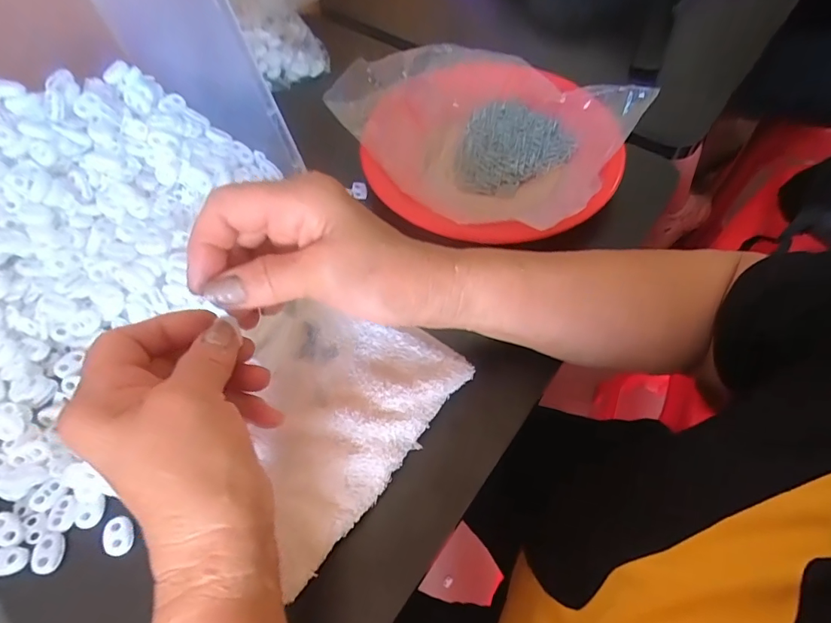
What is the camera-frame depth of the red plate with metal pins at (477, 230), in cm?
43.4
